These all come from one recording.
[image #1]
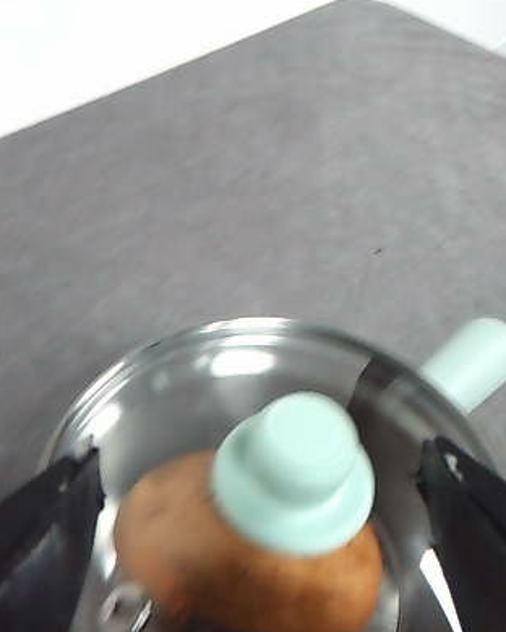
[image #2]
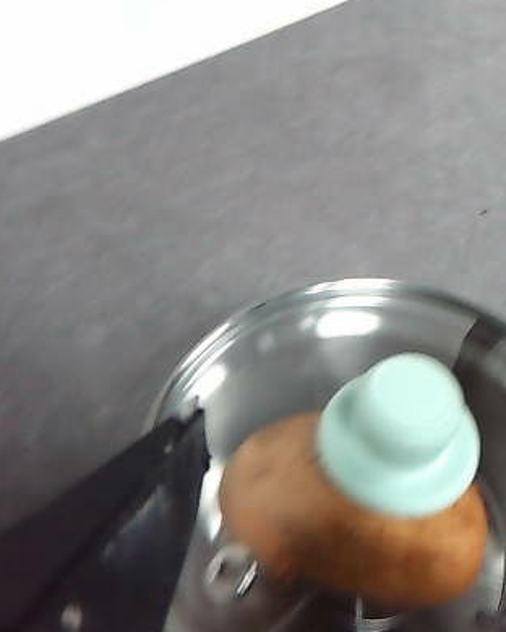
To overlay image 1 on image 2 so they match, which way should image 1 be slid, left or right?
Right.
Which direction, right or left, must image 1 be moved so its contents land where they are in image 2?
Right.
